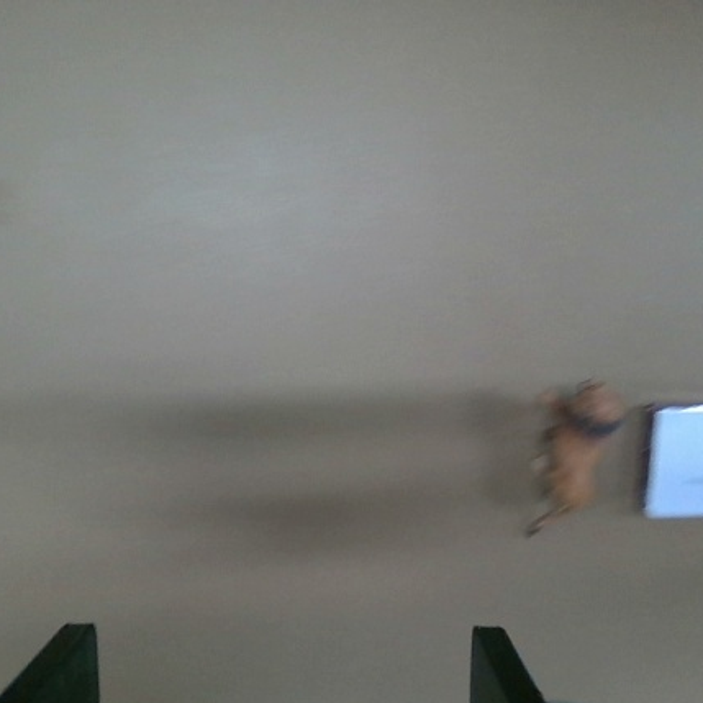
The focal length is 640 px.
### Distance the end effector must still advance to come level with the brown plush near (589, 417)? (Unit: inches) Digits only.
10.7

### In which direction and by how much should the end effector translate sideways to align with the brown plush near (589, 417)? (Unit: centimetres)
right by 18.9

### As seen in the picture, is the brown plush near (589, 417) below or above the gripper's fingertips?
above

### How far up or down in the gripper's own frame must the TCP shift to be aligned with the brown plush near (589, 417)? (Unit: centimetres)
up by 2.7

